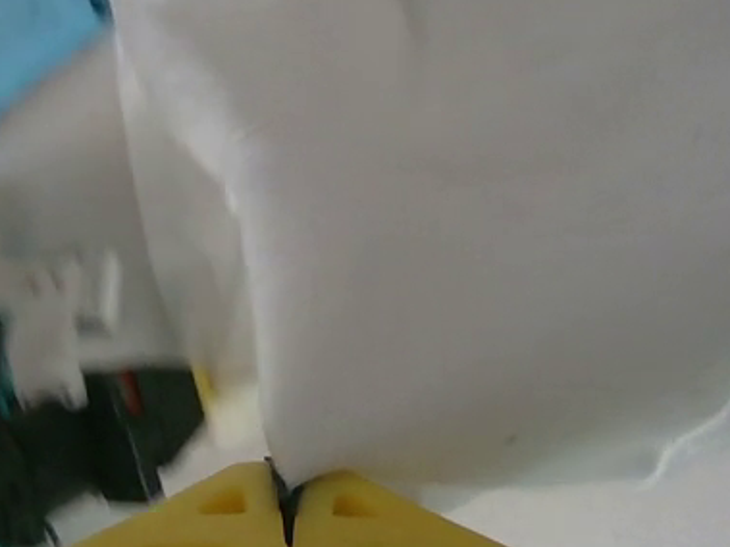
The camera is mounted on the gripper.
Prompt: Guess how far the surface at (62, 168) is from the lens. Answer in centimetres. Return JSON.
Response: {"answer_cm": 54.7}

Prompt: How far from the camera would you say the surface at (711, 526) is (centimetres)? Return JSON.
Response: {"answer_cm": 30.5}

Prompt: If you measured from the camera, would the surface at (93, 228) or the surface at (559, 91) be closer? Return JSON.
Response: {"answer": "surface at (559, 91)"}

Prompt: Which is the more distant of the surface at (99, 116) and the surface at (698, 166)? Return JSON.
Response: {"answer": "surface at (99, 116)"}

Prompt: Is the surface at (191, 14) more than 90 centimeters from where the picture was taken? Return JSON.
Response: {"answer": false}

